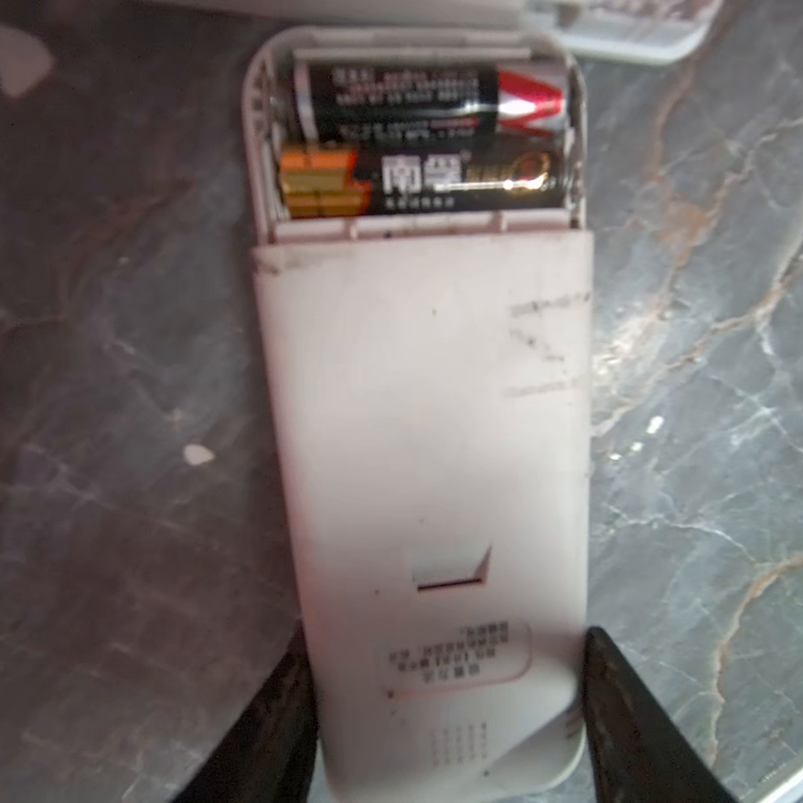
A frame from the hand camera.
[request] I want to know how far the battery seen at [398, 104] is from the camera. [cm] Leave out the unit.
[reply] 6.6
